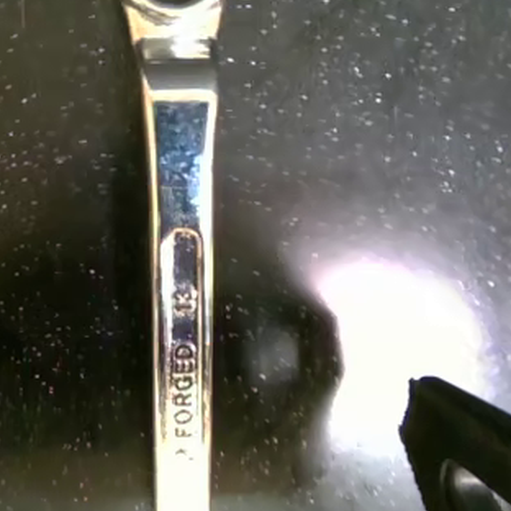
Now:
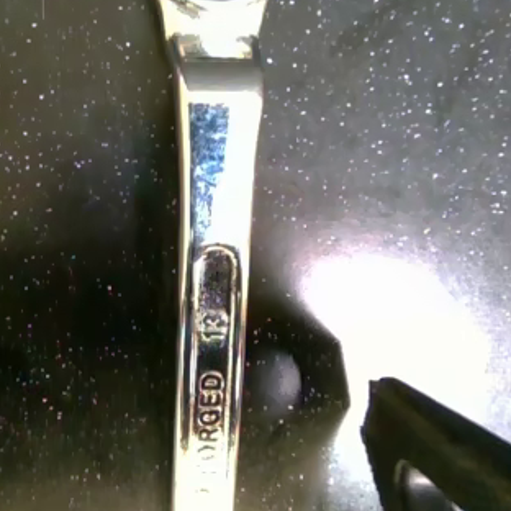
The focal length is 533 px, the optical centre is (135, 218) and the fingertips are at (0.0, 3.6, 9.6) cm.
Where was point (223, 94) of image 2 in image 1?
[182, 92]
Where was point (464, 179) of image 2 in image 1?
[414, 161]
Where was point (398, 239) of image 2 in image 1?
[357, 219]
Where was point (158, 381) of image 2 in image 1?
[140, 356]
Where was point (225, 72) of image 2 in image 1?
[183, 73]
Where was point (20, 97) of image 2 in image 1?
[5, 102]
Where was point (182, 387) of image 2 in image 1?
[158, 357]
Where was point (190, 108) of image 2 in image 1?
[154, 106]
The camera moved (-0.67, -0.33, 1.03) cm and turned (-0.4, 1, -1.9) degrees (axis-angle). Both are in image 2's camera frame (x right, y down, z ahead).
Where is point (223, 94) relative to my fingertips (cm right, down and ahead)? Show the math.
In image 1: (182, 92)
Lens distortion: small
Corrected for the turn = (182, 92) rotated by (0.4, -1, 1.9) degrees = (177, 90)
Shift in x = 177 - 223 = -46 px
Pixels from centre = 177 - 135 = 42 px
Depth = (focal length * move right - pixels from centre * move ahead) / shift = (533 * (-0.67) - 42 * 1.03) / (-46) = (-357.11 - 43.26) / (-46) = -400.37 / (-46) = 8.7 cm
Right of the camera = (x - centre x) * depth / focal length = (223 - 135) * 8.7 / 533 = 1.4 cm
Down from the camera = (y - centre y) * depth / focal length = (94 - 218) * 8.7 / 533 = -2.0 cm
From the fingertips = (right, down, depth) - fingertips = (1.4, -2.0, 8.7) - (0.0, 3.6, 9.6) = (1.4, -5.6, -0.9) cm
Between the fingers? no
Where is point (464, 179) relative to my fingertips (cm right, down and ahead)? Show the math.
In image 1: (414, 161)
Lens distortion: small
Corrected for the turn = (414, 161) rotated by (0.4, -1, 1.9) degrees = (404, 167)
Shift in x = 404 - 464 = -60 px
Pixels from centre = 404 - 135 = 269 px
Depth = (focal length * move right - pixels from centre * move ahead) / shift = (533 * (-0.67) - 269 * 1.03) / (-60) = (-357.11 - 277.07) / (-60) = -634.18 / (-60) = 10.6 cm
Right of the camera = (x - centre x) * depth / focal length = (464 - 135) * 10.6 / 533 = 6.5 cm
Down from the camera = (y - centre y) * depth / focal length = (179 - 218) * 10.6 / 533 = -0.8 cm
From the fingertips = (right, down, depth) - fingertips = (6.5, -0.8, 10.6) - (0.0, 3.6, 9.6) = (6.5, -4.4, 1.0) cm
Between the fingers? no
